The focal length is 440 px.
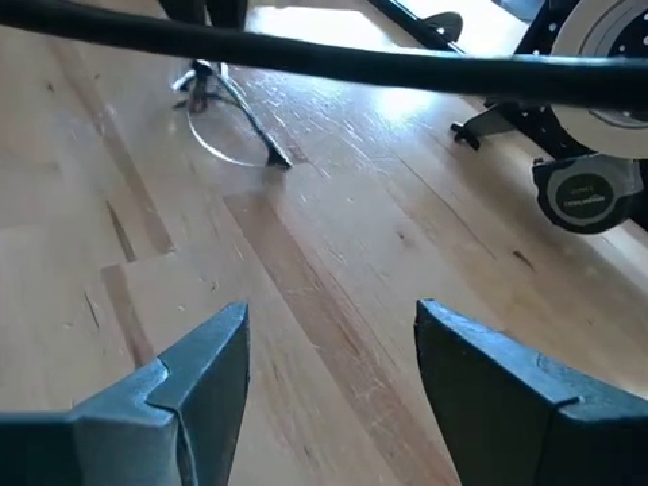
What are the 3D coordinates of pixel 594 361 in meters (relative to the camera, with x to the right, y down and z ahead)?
(0.177, 0.078, 0.297)

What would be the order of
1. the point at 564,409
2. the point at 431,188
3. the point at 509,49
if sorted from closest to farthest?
the point at 564,409 → the point at 431,188 → the point at 509,49

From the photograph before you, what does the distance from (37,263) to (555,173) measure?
35.7 cm

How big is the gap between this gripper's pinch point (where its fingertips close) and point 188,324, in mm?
133

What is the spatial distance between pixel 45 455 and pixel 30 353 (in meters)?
0.188

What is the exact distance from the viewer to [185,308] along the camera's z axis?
0.224 meters

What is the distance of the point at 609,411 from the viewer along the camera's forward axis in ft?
0.195

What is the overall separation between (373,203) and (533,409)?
10.96 inches

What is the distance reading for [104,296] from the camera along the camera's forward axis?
0.699 ft

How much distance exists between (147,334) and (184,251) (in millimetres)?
57

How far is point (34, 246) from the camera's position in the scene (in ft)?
0.718

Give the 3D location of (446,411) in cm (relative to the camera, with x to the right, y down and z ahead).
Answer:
(2.4, 3.4, 9.0)

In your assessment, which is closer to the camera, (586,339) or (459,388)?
(459,388)

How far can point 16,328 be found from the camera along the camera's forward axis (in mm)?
189

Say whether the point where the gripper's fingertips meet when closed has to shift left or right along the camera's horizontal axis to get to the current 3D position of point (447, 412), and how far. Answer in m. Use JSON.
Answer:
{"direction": "right", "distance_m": 0.022}

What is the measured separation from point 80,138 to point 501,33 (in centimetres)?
67.0

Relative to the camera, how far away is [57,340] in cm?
19.1

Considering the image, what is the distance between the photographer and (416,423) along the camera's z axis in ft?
0.735

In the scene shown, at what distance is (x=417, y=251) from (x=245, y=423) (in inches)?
6.82

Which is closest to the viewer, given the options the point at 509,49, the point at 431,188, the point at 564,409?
the point at 564,409

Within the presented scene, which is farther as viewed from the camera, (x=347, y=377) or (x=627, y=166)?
(x=627, y=166)

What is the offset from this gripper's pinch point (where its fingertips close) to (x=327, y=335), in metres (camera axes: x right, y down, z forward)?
(-0.002, 0.032, 0.132)

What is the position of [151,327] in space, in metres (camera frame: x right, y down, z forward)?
(-0.086, 0.042, 0.211)

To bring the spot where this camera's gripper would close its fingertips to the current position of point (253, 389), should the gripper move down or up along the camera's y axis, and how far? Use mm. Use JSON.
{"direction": "down", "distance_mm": 51}

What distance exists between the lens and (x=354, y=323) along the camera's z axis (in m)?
0.253

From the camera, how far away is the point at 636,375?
0.300 metres
